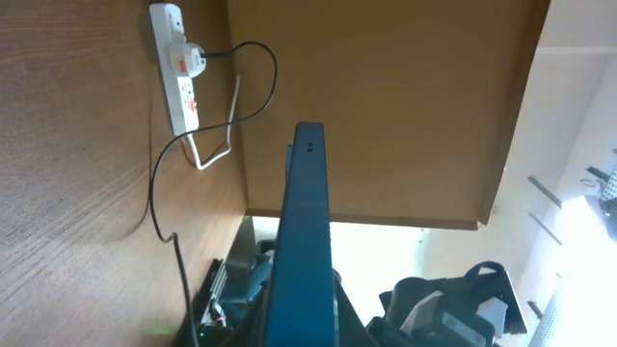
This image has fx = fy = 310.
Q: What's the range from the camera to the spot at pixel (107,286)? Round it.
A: 38 cm.
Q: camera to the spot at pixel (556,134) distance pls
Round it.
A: 238 cm.
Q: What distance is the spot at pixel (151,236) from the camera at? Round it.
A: 48 cm.
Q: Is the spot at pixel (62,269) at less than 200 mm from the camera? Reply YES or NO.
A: NO.
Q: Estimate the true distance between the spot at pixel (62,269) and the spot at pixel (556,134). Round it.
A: 301 cm.
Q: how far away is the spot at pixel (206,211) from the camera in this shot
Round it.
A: 70 cm.
